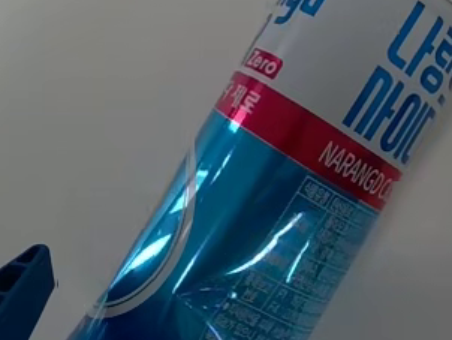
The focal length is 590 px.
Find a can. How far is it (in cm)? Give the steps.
Location: (273, 205)
Edge pixels: (183, 164), (349, 267)
Apparent size = √((349 - 183)² + (267 - 164)²) = 195 px
Real size ≈ 4.8 cm
Distance from the camera = focal length · real size / apparent size = 590 · 4.8 / 195 = 14.5 cm
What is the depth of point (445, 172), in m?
0.175
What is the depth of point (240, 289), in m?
0.134
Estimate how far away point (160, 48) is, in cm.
20.1
